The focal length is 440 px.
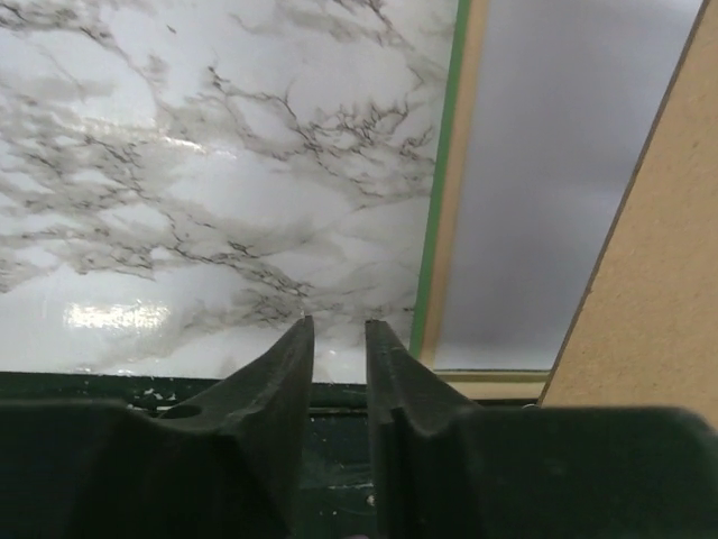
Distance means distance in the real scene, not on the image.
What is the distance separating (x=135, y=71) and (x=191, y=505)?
31.2 cm

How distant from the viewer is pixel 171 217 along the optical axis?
1.000 ft

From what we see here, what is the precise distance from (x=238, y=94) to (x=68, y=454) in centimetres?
31.4

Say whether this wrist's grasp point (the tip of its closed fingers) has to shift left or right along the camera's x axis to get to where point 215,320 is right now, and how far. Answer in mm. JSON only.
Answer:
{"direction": "left", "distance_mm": 102}

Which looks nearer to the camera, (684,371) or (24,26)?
(684,371)

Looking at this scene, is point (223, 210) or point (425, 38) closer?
point (223, 210)

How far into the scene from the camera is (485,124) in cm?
36.6

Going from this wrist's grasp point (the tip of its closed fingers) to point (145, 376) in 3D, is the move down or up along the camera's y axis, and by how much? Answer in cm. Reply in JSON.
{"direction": "down", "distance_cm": 5.5}

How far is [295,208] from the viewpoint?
330 mm

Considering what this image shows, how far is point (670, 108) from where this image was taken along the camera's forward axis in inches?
4.32

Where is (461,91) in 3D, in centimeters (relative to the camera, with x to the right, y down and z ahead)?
(7.9, -14.5, 34.5)

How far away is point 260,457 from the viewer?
0.234 feet

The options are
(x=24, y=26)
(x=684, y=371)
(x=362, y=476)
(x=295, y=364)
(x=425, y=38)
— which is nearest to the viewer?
(x=295, y=364)

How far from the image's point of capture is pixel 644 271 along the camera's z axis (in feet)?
0.400

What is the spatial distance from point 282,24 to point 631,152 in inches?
13.35

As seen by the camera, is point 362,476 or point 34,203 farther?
point 362,476

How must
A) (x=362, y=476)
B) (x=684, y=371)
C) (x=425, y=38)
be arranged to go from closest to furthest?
(x=684, y=371) < (x=425, y=38) < (x=362, y=476)

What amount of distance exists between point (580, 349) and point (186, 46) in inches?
11.82

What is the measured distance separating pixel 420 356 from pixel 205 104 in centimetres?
25.2

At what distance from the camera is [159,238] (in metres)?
0.305

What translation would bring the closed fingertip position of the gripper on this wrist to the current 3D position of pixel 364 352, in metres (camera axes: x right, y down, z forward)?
(0.008, 0.045, 0.216)

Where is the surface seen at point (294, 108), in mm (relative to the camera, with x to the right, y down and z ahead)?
(-49, -121, 319)

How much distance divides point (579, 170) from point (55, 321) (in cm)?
44.1

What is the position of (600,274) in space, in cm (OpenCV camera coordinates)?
(6.7, 0.0, 12.2)

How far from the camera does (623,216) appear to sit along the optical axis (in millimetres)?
118

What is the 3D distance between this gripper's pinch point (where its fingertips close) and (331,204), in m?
0.203

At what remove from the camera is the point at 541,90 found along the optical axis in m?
0.378
